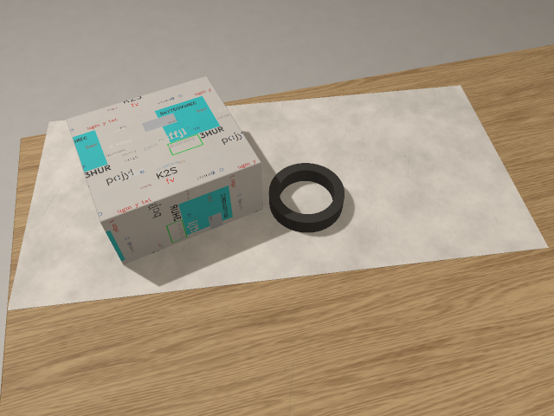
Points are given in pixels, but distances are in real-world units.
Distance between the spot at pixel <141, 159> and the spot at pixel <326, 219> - 24.7 cm
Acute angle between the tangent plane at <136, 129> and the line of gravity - 90 deg
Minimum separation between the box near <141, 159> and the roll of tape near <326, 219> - 0.9 cm
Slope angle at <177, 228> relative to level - 90 deg
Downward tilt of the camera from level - 54 deg
